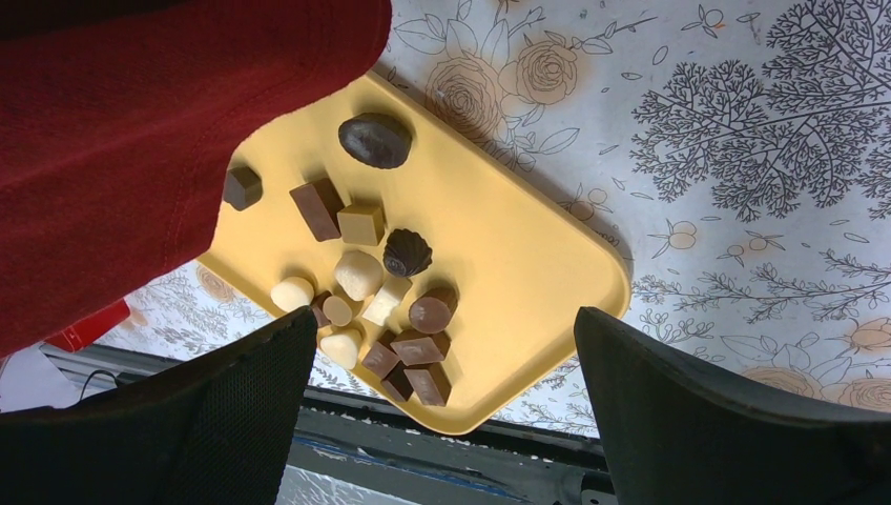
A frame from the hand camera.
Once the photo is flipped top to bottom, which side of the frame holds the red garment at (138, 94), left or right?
Left.
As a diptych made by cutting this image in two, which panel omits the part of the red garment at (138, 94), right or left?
Right.
